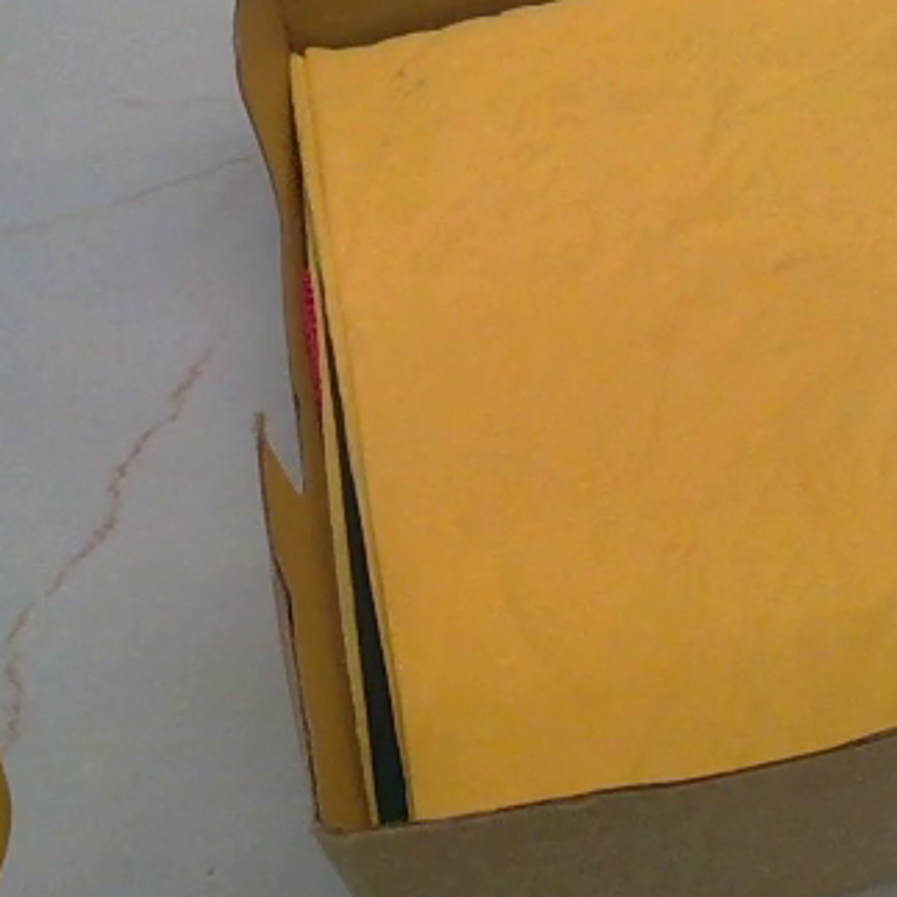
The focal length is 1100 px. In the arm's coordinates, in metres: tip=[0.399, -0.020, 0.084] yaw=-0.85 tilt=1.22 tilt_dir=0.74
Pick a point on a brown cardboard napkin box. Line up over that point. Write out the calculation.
Brown cardboard napkin box: pixel (559, 881)
Where the gripper would land: (558, 851)
Offset right in the image ≈ -0.001 m
Offset up in the image ≈ 0.001 m
Image right, in the arm's axes = (cos(yaw), sin(yaw)) = (cos(-0.85), sin(-0.85)) = (0.660, -0.751)
Image up, in the arm's axes = (-sin(yaw), cos(yaw)) = (0.751, 0.660)
Move = offset right * image right + offset up * image up = -0.001 * (0.660, -0.751) + 0.001 * (0.751, 0.660) = (0.000, 0.001) m
Goal = tip + move = (0.399, -0.020) + (0.000, 0.001) = (0.399, -0.019) m
Length of the move = sqrt(0.000^2 + 0.001^2) = 0.001 m
Lined up before moving (within 0.02 m)? 0.001 < 0.02, so yes
